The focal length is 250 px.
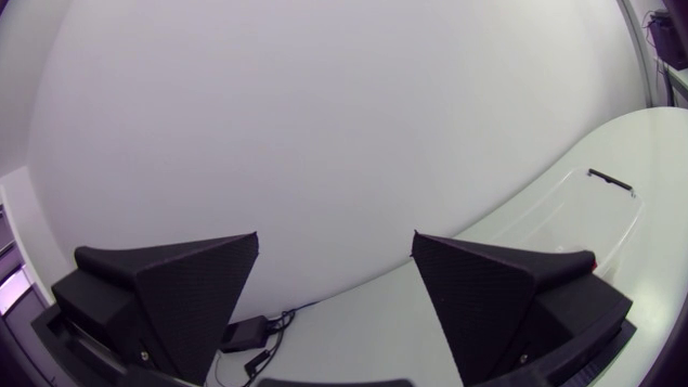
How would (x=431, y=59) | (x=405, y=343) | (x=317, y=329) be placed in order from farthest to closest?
1. (x=317, y=329)
2. (x=431, y=59)
3. (x=405, y=343)

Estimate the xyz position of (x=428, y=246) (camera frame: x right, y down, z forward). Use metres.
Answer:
(0.037, 0.024, 0.103)

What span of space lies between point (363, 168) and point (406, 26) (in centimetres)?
37.1

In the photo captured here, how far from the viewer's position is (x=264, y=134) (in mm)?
575

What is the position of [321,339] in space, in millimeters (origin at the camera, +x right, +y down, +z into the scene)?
(-59, 414, 603)

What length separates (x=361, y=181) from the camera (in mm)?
615

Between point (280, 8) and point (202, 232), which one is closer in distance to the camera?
point (280, 8)

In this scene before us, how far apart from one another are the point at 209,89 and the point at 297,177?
336 mm

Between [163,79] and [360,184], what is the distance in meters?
0.65

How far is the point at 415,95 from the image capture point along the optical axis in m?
0.54

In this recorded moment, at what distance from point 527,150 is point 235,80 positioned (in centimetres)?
83.1

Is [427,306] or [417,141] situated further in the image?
[417,141]

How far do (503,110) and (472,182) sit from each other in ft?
0.72

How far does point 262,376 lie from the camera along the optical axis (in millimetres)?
552

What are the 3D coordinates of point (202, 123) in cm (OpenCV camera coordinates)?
(-38.2, -18.5, 56.3)

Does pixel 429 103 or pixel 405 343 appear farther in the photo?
pixel 429 103

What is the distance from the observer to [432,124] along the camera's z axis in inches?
21.98

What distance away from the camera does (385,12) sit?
45.9 centimetres

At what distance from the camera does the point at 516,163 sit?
58.7 centimetres

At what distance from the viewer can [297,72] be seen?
1.702ft

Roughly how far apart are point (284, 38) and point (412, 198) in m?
0.52

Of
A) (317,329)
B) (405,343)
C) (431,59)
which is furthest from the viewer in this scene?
(317,329)

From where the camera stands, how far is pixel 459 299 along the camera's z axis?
76mm
